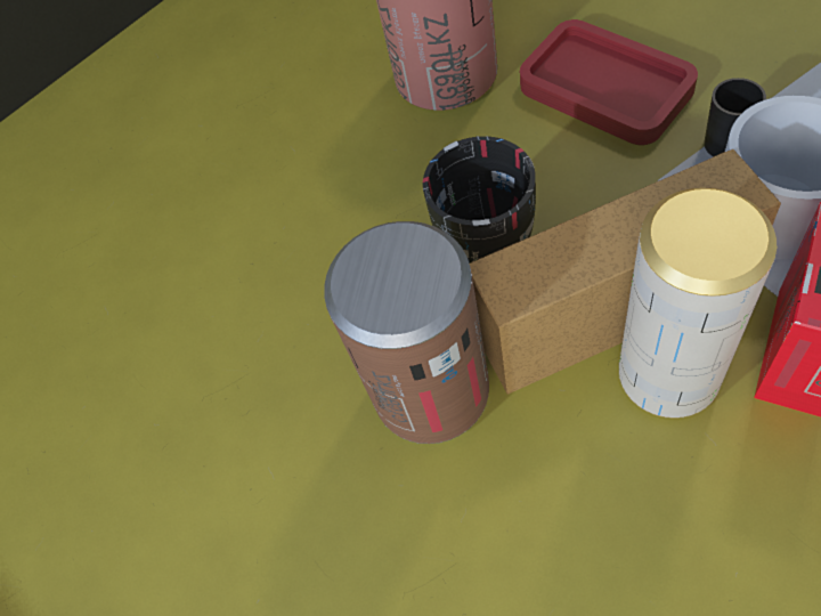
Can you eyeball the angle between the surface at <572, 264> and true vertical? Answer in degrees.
90
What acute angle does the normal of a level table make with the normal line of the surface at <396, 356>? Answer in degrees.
90
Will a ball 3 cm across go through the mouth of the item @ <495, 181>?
yes
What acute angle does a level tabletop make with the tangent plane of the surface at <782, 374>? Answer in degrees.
90
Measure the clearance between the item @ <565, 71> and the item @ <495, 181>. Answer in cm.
9
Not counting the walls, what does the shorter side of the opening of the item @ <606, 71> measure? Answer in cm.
5
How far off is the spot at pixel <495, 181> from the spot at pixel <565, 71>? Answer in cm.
13
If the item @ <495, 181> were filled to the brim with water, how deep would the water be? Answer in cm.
7
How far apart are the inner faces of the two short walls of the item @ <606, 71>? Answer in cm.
9
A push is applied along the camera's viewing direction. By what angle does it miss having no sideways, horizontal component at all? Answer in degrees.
32
